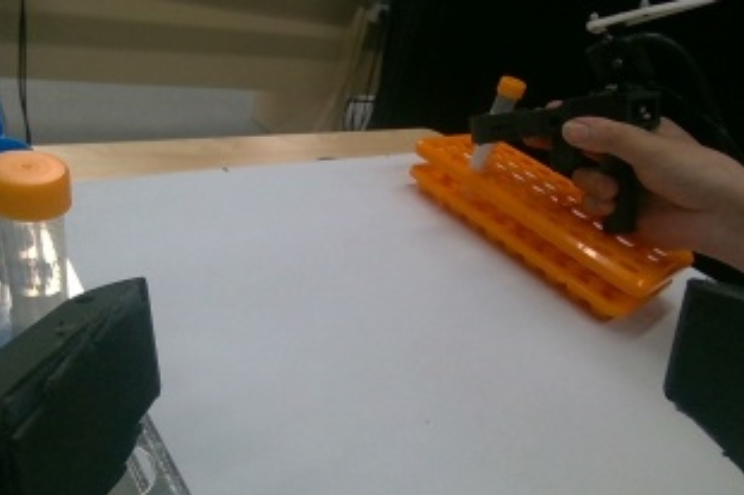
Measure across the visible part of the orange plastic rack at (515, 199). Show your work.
Real span: about 24.2 cm
Edge pixels: (416, 147), (656, 292)
Span in the image = sqrt((656 - 416)^2 + (292 - 147)^2) = 280 px
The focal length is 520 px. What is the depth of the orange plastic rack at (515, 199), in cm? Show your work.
Distance from the camera = focal length * real span / span in the image = 520 * 24.2 / 280 = 44.9 cm
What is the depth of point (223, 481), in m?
0.222
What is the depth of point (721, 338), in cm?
8.1
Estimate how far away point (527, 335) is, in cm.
37.2
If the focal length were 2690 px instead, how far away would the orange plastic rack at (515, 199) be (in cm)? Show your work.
Distance from the camera = focal length * real span / span in the image = 2690 * 24.2 / 280 = 232.5 cm
